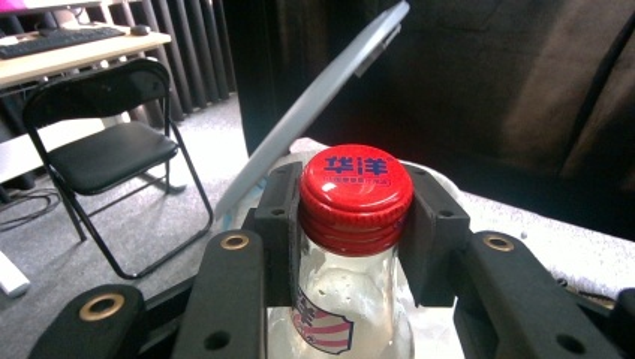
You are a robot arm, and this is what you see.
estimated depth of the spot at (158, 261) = 1.30 m.
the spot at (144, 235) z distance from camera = 1.43 m.
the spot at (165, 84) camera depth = 1.08 m.
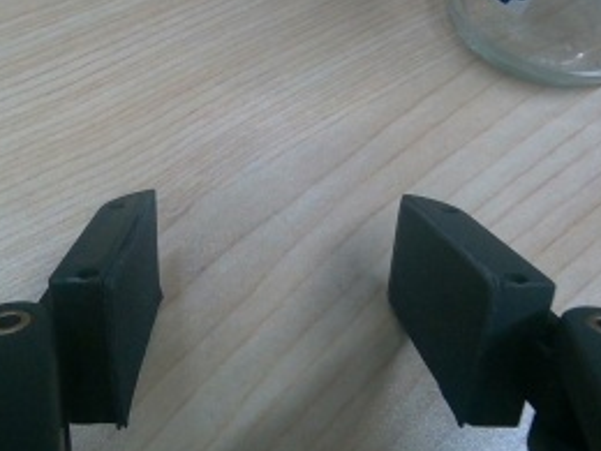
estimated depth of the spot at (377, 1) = 0.16 m.
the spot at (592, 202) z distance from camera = 0.13 m.
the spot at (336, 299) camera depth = 0.11 m.
